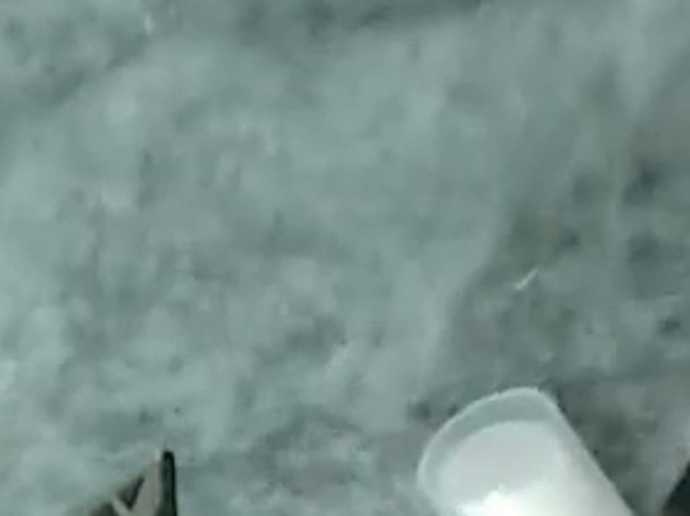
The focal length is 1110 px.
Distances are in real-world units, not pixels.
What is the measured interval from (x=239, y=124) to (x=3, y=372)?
41mm

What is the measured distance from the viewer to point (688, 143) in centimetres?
12.4

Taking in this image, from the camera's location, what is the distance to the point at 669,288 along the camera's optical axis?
129 mm

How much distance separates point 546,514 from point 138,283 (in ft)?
0.175

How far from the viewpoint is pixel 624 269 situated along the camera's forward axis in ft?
0.420

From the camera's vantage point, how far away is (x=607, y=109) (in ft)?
0.400

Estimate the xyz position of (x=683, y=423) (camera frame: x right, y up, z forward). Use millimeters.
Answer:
(41, -20, 136)

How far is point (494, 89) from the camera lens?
120 millimetres

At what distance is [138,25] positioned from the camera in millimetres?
117

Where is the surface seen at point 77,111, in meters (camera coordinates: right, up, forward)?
(-0.029, 0.016, 0.120)

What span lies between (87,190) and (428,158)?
3.8 centimetres

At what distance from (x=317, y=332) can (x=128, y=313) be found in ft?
0.072

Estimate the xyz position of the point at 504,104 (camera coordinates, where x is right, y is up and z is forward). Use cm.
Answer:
(1.7, 1.6, 12.1)

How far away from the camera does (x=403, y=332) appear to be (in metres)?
0.129

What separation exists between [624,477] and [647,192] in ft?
0.121

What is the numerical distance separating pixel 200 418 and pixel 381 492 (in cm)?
2.4

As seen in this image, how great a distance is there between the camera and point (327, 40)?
11.8cm

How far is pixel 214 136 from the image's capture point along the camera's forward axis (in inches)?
4.76
